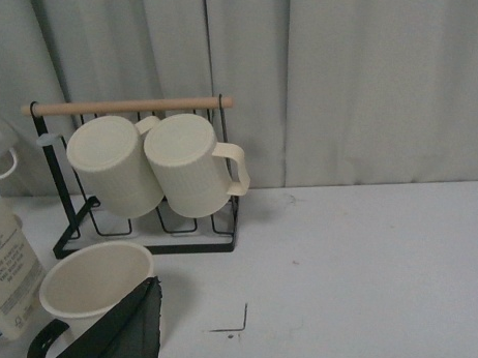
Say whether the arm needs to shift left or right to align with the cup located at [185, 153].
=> left
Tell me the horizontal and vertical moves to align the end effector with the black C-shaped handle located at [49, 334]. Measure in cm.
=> left by 18.7cm, down by 18.8cm
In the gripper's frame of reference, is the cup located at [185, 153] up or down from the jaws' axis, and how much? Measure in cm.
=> down by 10.7cm
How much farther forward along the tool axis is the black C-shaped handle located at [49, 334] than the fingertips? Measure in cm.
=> 14.0cm
